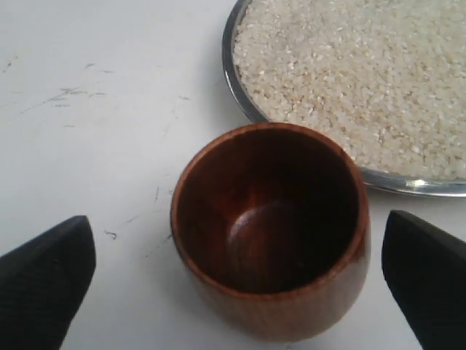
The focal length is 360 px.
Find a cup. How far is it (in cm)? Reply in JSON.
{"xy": [269, 214], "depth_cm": 17.3}
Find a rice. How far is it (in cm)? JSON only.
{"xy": [368, 73], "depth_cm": 19.4}
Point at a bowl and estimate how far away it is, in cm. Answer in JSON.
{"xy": [387, 181], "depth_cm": 16.0}
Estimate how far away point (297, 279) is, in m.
0.157
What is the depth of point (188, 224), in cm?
13.3
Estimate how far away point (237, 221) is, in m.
0.171
